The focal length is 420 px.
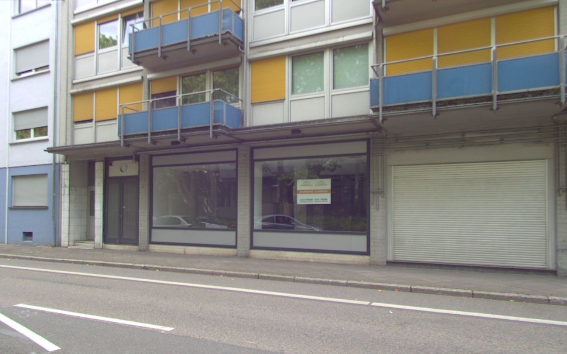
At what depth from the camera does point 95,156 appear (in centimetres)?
1548

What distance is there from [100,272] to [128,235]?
13.0ft

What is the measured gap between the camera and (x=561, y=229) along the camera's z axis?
10058mm

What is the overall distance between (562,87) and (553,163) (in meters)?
1.99

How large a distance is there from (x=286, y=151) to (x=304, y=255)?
9.86 feet

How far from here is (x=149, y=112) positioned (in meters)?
12.8

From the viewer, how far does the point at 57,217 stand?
1600 centimetres

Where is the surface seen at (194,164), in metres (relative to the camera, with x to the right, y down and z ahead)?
(-2.97, -0.41, 13.83)

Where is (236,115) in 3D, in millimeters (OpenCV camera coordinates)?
(-1449, -1817, 12915)

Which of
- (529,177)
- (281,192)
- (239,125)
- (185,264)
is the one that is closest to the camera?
(529,177)

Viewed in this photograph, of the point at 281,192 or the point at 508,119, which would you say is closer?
the point at 508,119

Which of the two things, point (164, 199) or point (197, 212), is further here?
point (197, 212)

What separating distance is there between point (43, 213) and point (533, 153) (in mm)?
16708

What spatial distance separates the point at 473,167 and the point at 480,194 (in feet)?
2.18

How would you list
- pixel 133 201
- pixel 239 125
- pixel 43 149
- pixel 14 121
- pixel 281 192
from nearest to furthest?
pixel 239 125
pixel 133 201
pixel 43 149
pixel 14 121
pixel 281 192

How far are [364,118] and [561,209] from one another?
4659 millimetres

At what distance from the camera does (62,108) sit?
1632 centimetres

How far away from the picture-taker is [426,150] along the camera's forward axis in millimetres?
11281

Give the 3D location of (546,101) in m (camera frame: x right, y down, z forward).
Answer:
(5.23, -1.44, 9.32)

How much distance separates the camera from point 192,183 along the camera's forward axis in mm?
16957

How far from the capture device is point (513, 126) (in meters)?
10.6

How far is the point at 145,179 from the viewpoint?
47.6 feet

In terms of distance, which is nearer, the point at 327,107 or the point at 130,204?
the point at 327,107
